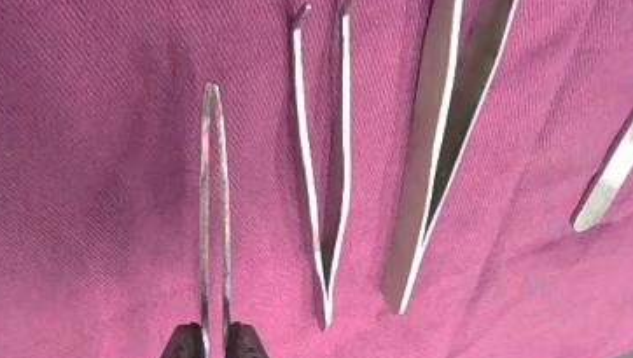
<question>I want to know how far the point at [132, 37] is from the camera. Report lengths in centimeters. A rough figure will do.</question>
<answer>~12 cm</answer>
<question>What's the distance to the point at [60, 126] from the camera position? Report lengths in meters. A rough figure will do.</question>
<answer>~0.12 m</answer>
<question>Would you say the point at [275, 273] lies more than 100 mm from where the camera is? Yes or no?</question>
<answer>Yes</answer>
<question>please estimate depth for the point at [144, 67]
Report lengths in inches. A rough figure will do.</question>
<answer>~5 in</answer>
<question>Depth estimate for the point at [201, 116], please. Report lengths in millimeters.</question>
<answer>~132 mm</answer>
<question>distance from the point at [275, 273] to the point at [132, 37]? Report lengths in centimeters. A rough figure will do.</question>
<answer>~7 cm</answer>
